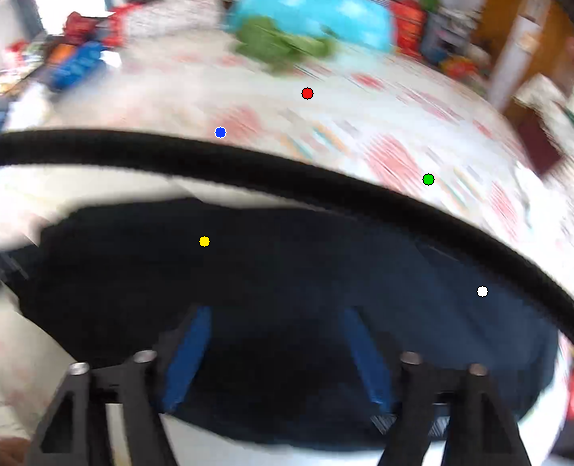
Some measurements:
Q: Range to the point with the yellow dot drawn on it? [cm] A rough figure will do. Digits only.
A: 16
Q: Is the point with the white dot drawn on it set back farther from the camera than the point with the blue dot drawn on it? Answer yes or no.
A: no
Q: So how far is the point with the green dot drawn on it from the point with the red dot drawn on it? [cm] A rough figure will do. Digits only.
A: 17
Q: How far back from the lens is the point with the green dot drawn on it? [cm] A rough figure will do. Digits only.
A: 21
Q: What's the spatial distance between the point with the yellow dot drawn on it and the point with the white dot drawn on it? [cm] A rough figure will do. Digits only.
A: 22
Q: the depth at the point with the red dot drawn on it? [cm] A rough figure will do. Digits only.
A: 26
